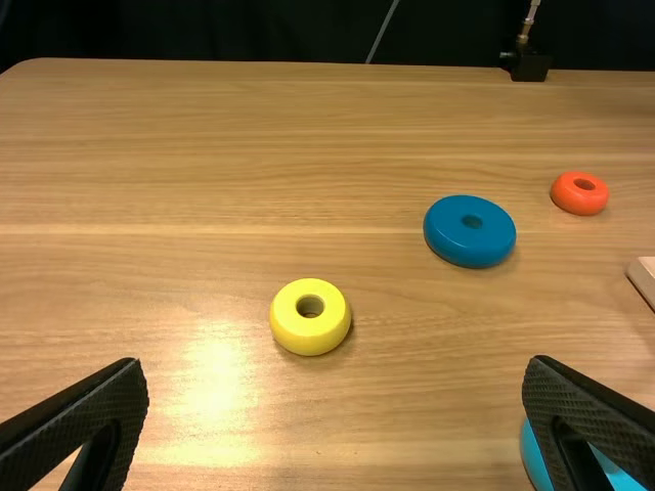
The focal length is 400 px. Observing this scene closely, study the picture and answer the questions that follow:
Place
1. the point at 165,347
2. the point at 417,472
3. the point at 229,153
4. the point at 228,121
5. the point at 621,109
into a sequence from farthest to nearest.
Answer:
1. the point at 621,109
2. the point at 228,121
3. the point at 229,153
4. the point at 165,347
5. the point at 417,472

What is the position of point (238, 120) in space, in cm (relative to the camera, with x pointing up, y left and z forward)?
(13.4, 10.0, 43.4)

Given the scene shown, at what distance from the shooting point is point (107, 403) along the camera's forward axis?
0.225 ft

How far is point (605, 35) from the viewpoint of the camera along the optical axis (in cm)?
57.3

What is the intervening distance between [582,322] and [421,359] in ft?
0.368

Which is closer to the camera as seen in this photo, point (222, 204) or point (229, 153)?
point (222, 204)

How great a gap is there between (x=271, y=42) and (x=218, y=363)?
47.4 centimetres

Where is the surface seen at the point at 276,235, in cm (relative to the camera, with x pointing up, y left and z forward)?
(0.6, 4.1, 30.4)

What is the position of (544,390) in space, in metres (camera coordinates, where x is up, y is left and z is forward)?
(-0.028, -0.040, 0.074)

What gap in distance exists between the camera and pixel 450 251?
11.03 inches

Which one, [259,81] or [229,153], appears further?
[259,81]

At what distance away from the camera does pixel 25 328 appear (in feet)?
0.781

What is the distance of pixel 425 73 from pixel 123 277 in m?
0.466

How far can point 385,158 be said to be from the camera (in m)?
0.388

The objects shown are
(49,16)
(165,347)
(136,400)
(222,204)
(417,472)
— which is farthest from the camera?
(49,16)

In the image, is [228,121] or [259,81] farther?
[259,81]

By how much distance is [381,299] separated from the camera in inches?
10.37

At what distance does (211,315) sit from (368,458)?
0.124m

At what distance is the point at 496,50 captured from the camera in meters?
0.588

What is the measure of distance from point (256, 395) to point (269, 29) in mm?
495

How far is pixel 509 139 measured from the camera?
1.386 feet

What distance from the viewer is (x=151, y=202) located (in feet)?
1.076

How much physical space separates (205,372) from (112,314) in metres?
0.076
